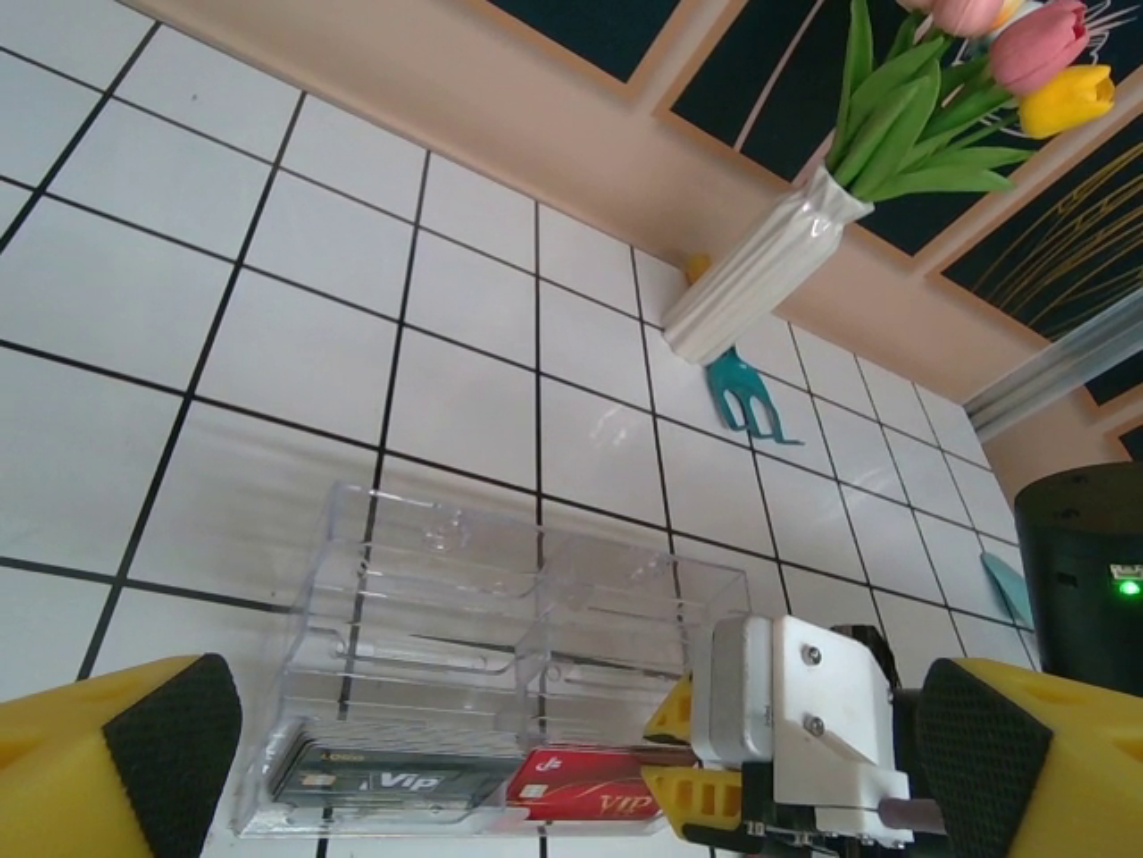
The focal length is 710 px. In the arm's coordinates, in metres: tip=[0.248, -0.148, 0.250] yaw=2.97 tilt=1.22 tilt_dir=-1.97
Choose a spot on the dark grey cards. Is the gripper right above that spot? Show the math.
Dark grey cards: pixel (384, 778)
Going straight down, the gripper lands: below the picture
Offset right in the picture ≈ 0.044 m
Offset up in the picture ≈ 0.037 m
Picture right, in the arm's axes = (cos(yaw), sin(yaw)) = (cos(2.97), sin(2.97)) = (-0.985, 0.171)
Picture up, in the arm's axes = (-sin(yaw), cos(yaw)) = (-0.171, -0.985)
Move = offset right * picture right + offset up * picture up = 0.044 * (-0.985, 0.171) + 0.037 * (-0.171, -0.985) = (-0.050, -0.029) m
New position = tip + move = (0.248, -0.148) + (-0.050, -0.029) = (0.198, -0.177) m
Distance to move = sqrt((-0.050)^2 + (-0.029)^2) = 0.058 m
Lined up (within 0.02 m)? 0.058 >= 0.02, so no
